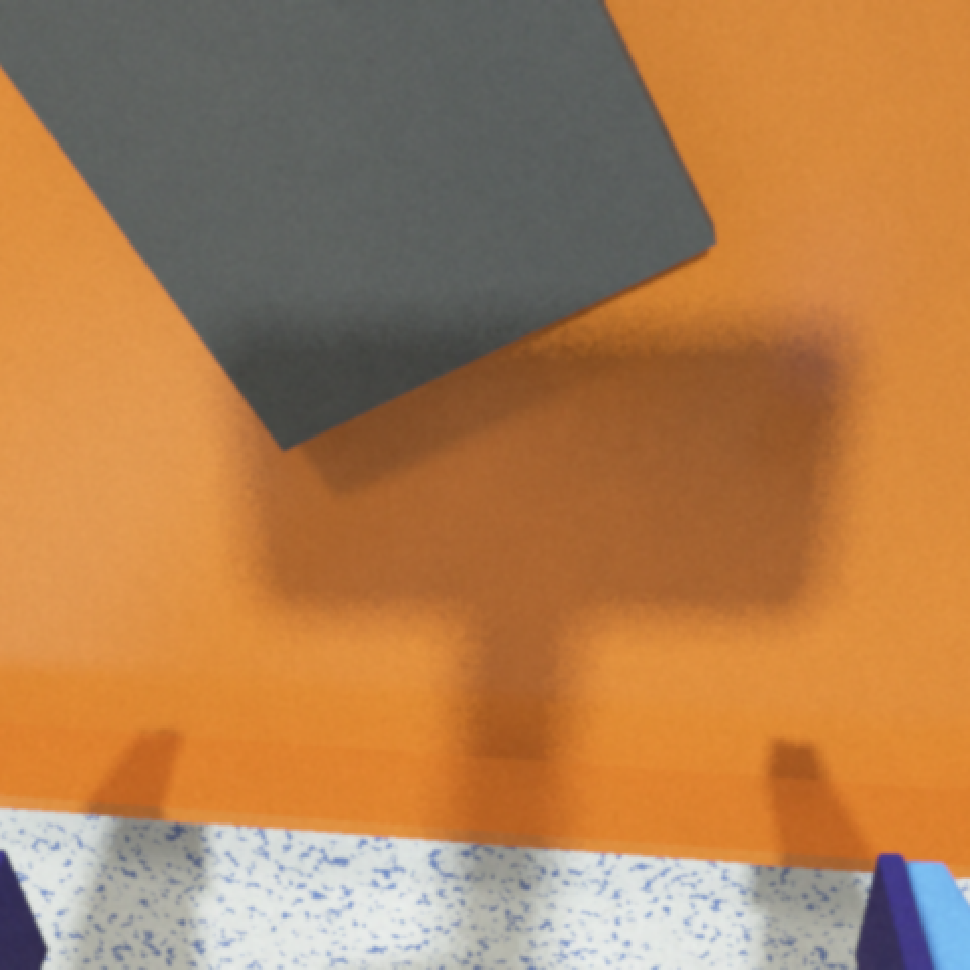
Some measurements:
<question>am I lined up on the tile at [358, 174] to within 20mm
Return JSON.</question>
<answer>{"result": false}</answer>
<question>am I lined up on the tray at [595, 532] to within 36mm
Return JSON.</question>
<answer>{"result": true}</answer>
<question>The tray at [595, 532] — depth in millimetres? A rough figure will do. Return JSON.</question>
<answer>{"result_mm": 144}</answer>
<question>Estimate the straight-line distance from the gripper tips to the point at [492, 605]. Give it in millimetres. A rough figure will do. Return JSON.</question>
<answer>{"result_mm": 46}</answer>
